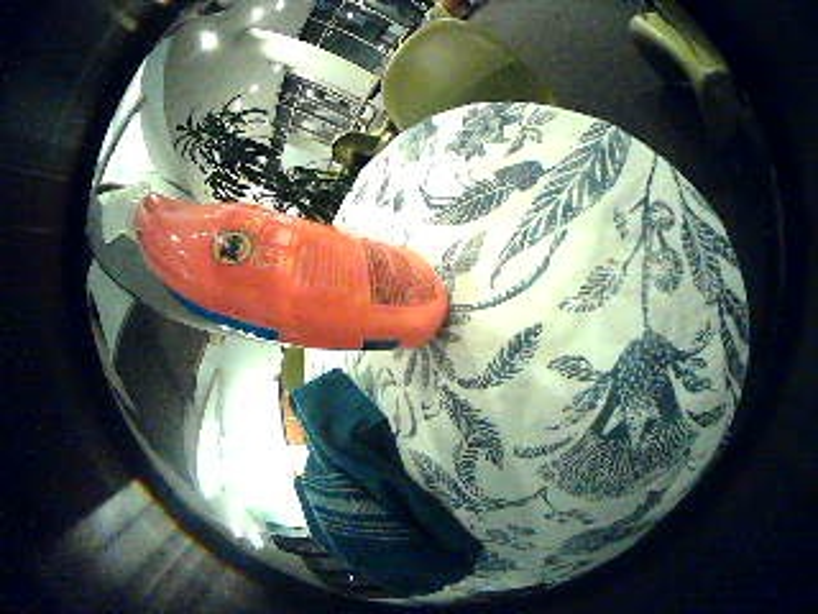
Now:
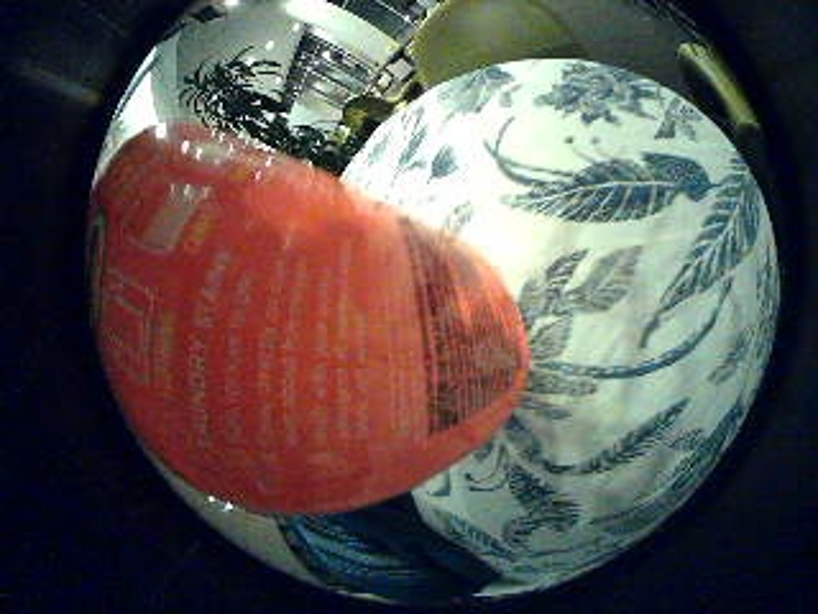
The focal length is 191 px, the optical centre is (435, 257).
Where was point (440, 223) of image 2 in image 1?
[397, 240]
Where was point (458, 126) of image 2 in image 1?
[407, 172]
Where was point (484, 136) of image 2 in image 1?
[419, 179]
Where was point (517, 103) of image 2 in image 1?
[436, 152]
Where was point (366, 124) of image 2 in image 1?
[355, 158]
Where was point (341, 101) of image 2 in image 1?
[329, 137]
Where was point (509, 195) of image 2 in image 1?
[427, 218]
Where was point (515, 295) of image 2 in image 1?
[430, 272]
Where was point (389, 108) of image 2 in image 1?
[375, 142]
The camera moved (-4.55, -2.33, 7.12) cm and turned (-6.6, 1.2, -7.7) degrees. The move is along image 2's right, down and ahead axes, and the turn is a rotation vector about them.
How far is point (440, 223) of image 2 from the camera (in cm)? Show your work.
Same point in image 1: (397, 240)
Lens distortion: small
Without the rotation = (397, 240) rotated by (6.6, -1.2, 7.7) degrees = (396, 212)
Disparity in x = 396 - 440 = -44 px
Pixels from centre = 396 - 435 = -39 px
Depth = (focal length · move right - pixels from centre · move ahead) / disparity = (191 · (-4.55) - (-39) · 7.12) / (-44) = (-869.05 - (-277.68)) / (-44) = -591.37 / (-44) = 13.4 cm
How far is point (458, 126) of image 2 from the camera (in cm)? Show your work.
Same point in image 1: (407, 172)
Lens distortion: too large to triangulate
Depth ≈ 14.9 cm
